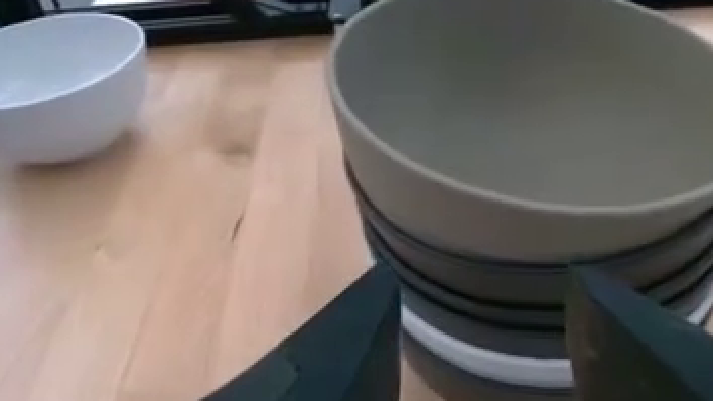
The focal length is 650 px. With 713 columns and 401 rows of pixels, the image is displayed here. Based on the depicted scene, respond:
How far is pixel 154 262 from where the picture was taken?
426 mm

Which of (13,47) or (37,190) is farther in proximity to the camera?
(13,47)

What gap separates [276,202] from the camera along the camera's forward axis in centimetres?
46.2

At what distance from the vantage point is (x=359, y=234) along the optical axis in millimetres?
426

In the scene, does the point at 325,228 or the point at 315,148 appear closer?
the point at 325,228

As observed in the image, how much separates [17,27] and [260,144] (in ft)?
0.74

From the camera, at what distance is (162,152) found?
528 mm

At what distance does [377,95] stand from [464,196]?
9.7cm

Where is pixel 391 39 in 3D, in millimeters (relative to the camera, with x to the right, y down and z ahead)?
(15, -67, 273)

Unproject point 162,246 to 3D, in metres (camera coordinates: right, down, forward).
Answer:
(-0.124, 0.030, 0.438)

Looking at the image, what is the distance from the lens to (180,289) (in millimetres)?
405

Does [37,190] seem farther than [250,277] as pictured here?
Yes

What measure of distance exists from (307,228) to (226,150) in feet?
0.41

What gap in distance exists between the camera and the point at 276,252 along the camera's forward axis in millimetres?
422

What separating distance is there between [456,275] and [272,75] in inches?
17.34

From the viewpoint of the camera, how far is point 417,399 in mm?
325

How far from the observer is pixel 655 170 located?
0.870ft

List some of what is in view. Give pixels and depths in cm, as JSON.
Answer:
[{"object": "white bowl", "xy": [37, 77], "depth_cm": 55.7}, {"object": "dull grey-green bowl", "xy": [544, 95], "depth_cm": 29.7}]
